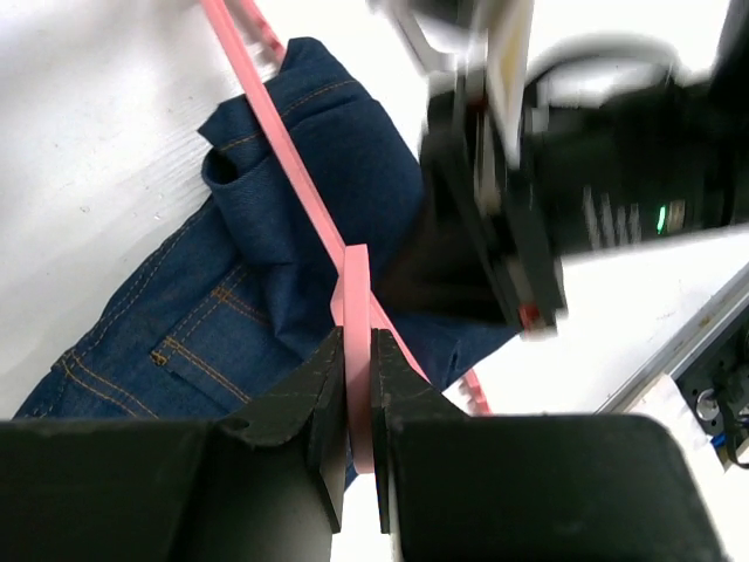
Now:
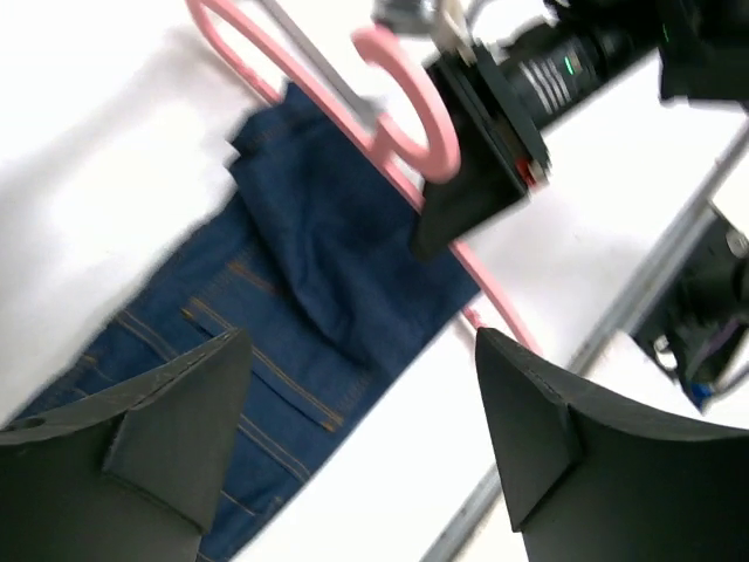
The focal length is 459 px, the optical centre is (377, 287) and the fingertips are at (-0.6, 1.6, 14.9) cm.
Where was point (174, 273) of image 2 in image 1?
[140, 303]
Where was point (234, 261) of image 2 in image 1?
[220, 286]
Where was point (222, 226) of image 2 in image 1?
[203, 240]
